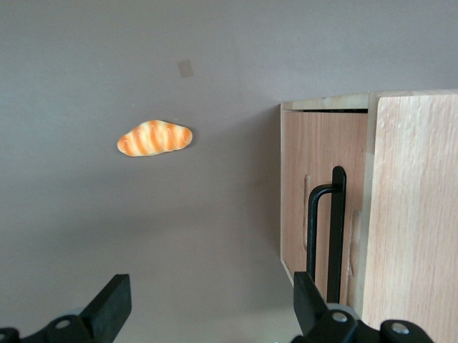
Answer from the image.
Q: Determine the vector, in millimeters, from the camera's origin to the small croissant, with components along x right, y up, z backward.
A: (-136, 68, -494)
Q: Using the camera axes x right, y up, z backward, what are the x, y, z coordinates of the handle in millimeters?
A: (115, -13, -298)
